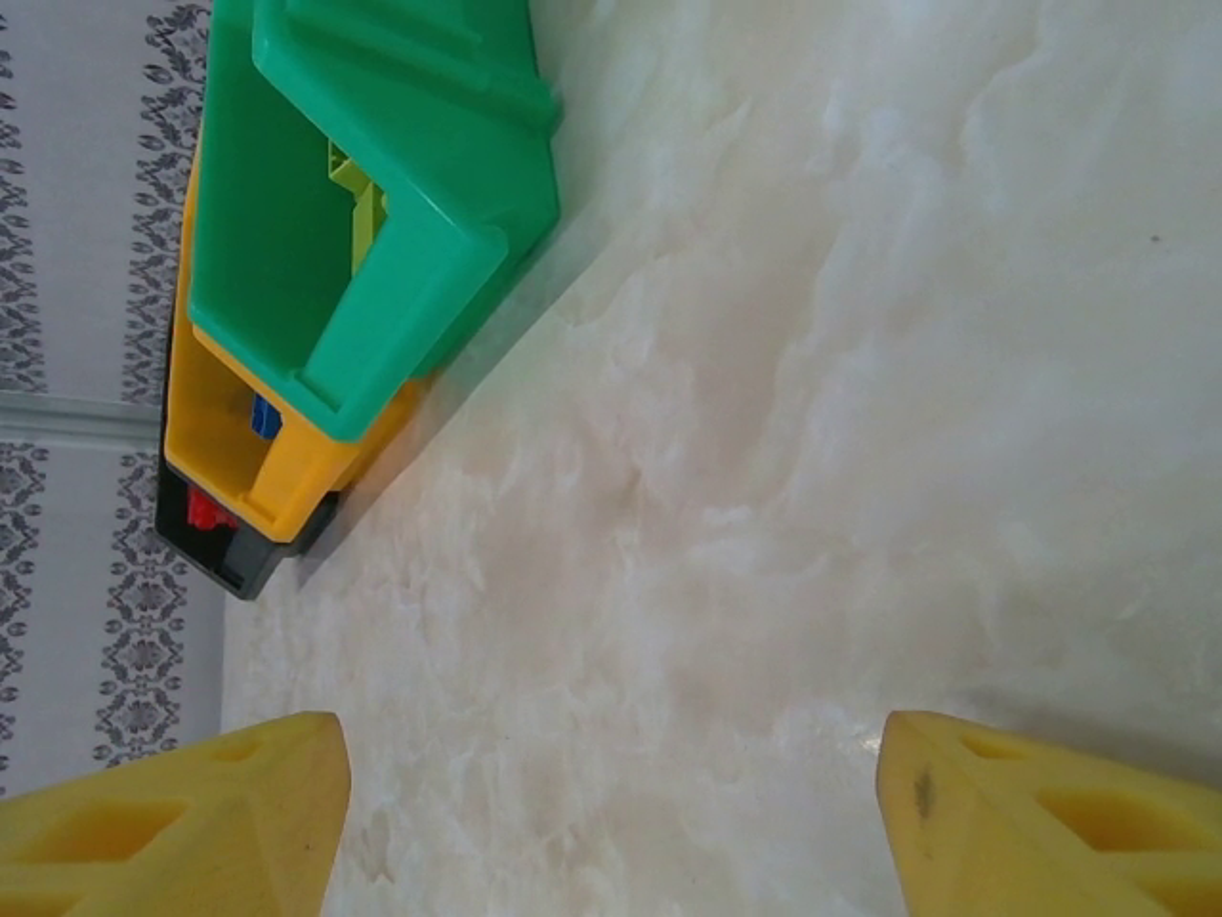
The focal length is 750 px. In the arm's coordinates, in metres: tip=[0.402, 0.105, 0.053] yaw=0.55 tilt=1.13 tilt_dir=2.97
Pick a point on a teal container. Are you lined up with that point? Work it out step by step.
Teal container: pixel (426, 90)
Going straight down, the gripper lands at: (845, 722)
Error right in the picture ≈ -0.080 m
Error up in the picture ≈ 0.144 m
Picture right, in the arm's axes = (cos(yaw), sin(yaw)) = (cos(0.55), sin(0.55)) = (0.853, 0.523)
Picture up, in the arm's axes = (-sin(yaw), cos(yaw)) = (-0.523, 0.853)
Move = error right · picture right + error up · picture up = -0.080 · (0.853, 0.523) + 0.144 · (-0.523, 0.853) = (-0.144, 0.081) m
Target = tip + move = (0.402, 0.105) + (-0.144, 0.081) = (0.258, 0.186) m
Length of the move = √((-0.144)² + 0.081²) = 0.165 m
Lined up (within 0.02 m)? 0.165 ≥ 0.02, so no
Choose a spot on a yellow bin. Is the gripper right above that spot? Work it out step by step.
Yellow bin: pixel (270, 482)
Going straight down, the gripper lands at: (845, 722)
Error right in the picture ≈ -0.262 m
Error up in the picture ≈ 0.072 m
Picture right, in the arm's axes = (cos(yaw), sin(yaw)) = (cos(0.55), sin(0.55)) = (0.853, 0.523)
Picture up, in the arm's axes = (-sin(yaw), cos(yaw)) = (-0.523, 0.853)
Move = error right · picture right + error up · picture up = -0.262 · (0.853, 0.523) + 0.072 · (-0.523, 0.853) = (-0.261, -0.076) m
Target = tip + move = (0.402, 0.105) + (-0.261, -0.076) = (0.141, 0.029) m
Length of the move = √((-0.261)² + (-0.076)²) = 0.272 m
Lined up (within 0.02 m)? 0.272 ≥ 0.02, so no
